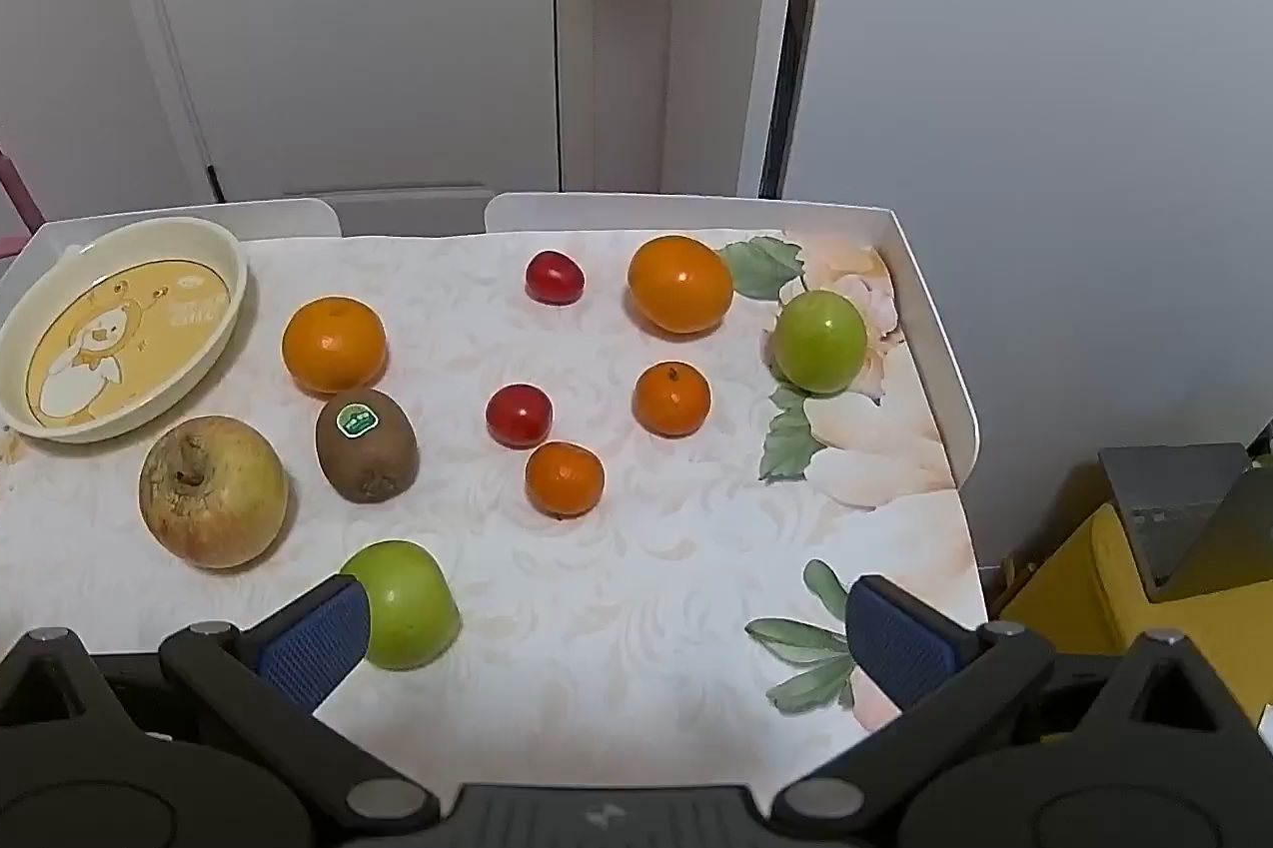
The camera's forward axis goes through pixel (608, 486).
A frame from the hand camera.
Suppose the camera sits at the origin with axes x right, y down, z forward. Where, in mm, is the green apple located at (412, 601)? -74, 75, 278
